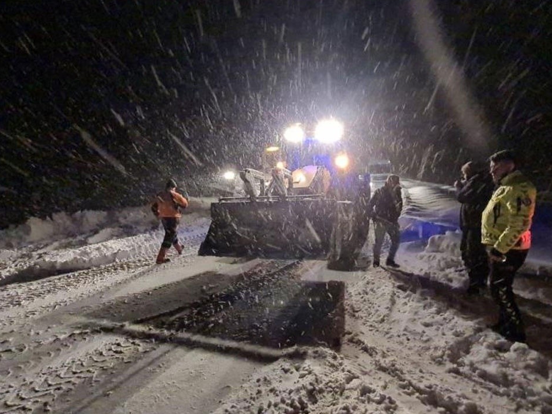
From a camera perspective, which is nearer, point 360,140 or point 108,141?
point 360,140

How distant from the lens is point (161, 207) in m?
7.76

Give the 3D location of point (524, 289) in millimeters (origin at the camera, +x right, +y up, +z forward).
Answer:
(3758, -1242, 4637)

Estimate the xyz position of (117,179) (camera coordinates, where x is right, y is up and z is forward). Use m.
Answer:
(-8.11, 1.44, 17.80)

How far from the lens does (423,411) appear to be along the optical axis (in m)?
2.29

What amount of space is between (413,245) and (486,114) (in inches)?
778

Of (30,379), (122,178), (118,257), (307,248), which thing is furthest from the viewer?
(122,178)

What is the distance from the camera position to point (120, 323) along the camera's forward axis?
13.7 feet

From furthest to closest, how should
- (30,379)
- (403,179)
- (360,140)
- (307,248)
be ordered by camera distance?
(403,179)
(360,140)
(307,248)
(30,379)

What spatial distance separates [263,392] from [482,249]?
3.72 metres

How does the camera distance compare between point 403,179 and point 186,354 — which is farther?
point 403,179

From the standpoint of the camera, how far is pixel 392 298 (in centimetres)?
449

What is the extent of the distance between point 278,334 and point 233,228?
395cm

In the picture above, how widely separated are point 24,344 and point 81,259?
425cm

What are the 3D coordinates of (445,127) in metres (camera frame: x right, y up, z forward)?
(17.43, 8.11, 32.15)

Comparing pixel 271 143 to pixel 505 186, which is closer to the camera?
pixel 505 186

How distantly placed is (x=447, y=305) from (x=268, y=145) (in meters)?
7.62

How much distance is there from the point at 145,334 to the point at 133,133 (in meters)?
23.0

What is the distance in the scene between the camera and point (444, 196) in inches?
588

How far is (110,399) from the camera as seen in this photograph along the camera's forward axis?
8.91 ft

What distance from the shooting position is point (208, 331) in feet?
12.6

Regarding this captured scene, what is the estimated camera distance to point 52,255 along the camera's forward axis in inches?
314

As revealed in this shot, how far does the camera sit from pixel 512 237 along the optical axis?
116 inches
